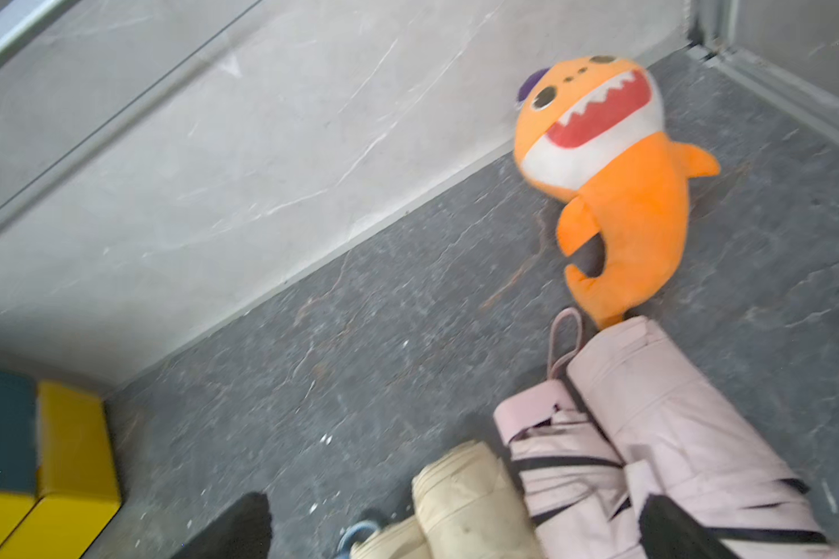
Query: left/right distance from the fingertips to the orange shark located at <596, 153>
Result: right by 95 millimeters
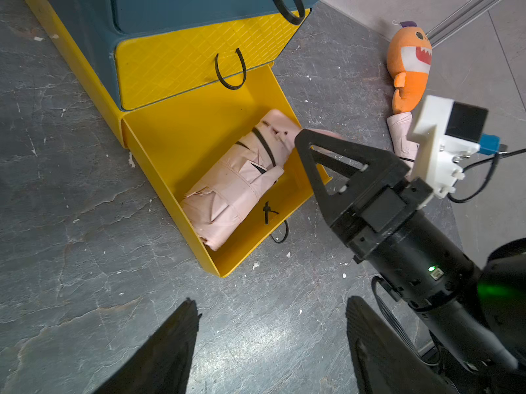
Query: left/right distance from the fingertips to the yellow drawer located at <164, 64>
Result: left by 75 millimeters
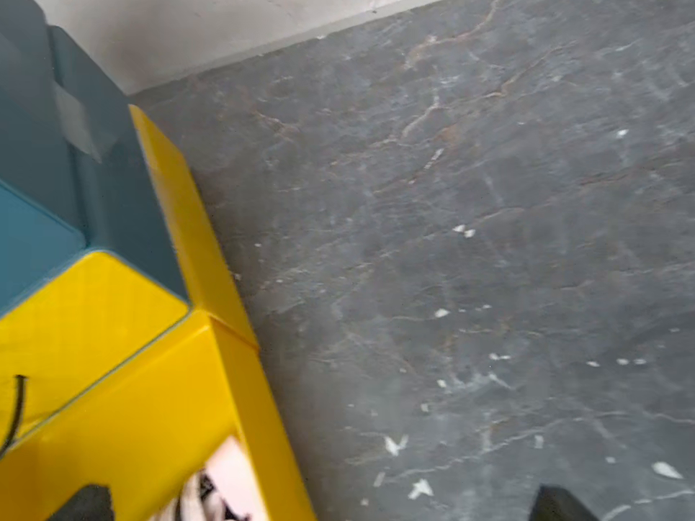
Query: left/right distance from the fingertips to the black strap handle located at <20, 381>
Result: left by 156 millimeters
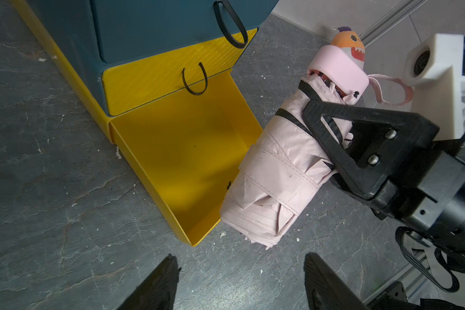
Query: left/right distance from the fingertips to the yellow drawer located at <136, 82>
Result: left by 92 millimeters
